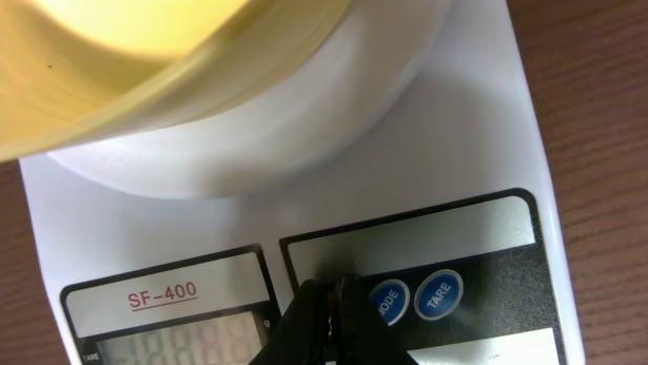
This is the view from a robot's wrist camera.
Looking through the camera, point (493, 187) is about 8.8 cm away.
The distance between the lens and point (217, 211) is 9.9 cm.
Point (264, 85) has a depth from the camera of 8.3 cm.
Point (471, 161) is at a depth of 8.8 cm.
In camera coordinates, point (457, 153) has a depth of 8.8 cm.
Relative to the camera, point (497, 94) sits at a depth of 8.6 cm.
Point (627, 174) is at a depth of 10.1 cm.
